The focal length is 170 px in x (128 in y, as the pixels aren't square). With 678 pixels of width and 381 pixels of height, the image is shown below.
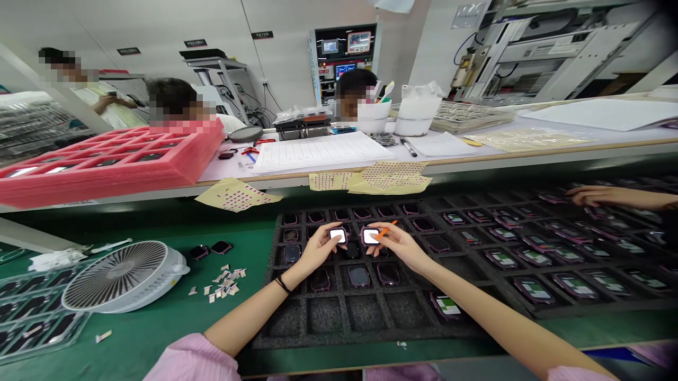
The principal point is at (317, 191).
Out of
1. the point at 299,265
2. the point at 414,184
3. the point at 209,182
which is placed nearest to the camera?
the point at 299,265

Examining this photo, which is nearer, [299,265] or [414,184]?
[299,265]

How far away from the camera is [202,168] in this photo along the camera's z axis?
15.21 inches

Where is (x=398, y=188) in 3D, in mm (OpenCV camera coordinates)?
(191, -11, 400)

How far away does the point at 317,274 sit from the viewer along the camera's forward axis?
0.40 metres

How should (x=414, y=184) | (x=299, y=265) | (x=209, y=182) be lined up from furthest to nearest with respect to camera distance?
(x=414, y=184), (x=209, y=182), (x=299, y=265)

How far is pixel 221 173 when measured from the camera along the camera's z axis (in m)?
0.37

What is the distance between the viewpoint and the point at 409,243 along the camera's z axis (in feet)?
1.00

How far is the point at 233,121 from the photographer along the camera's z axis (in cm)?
102.0

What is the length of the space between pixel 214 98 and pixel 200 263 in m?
2.24

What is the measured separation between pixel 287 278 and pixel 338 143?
1.356 ft

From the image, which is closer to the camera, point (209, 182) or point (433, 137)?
point (209, 182)

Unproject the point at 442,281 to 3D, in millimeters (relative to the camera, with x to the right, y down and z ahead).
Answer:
(204, 193, 274)

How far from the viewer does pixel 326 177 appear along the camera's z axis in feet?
1.17

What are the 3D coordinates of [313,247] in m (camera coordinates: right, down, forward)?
(-0.008, 0.145, 0.328)

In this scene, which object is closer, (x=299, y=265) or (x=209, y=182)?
(x=299, y=265)

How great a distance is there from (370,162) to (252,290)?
440mm

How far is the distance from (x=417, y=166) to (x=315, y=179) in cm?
21.5

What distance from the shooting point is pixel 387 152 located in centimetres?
37.3

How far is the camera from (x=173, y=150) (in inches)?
11.80

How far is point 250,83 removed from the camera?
7.912 feet

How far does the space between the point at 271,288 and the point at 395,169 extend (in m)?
0.38

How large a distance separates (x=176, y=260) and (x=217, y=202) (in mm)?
211
